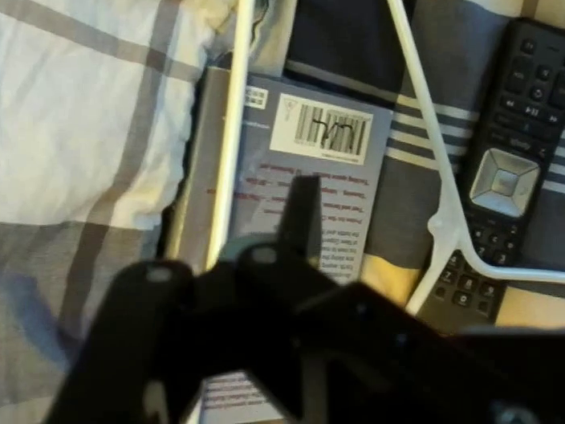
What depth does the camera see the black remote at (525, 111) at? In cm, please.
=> 33 cm
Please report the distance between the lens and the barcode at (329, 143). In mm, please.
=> 309 mm
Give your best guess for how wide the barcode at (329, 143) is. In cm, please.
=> 2 cm
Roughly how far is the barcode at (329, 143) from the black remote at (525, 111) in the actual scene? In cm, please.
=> 11 cm
